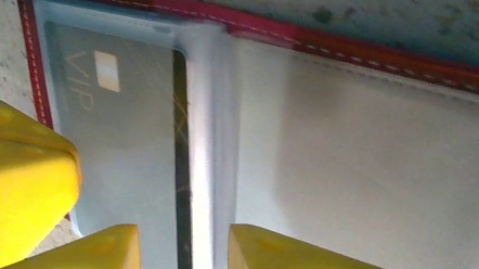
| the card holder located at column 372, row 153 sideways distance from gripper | Right by 4 centimeters. |
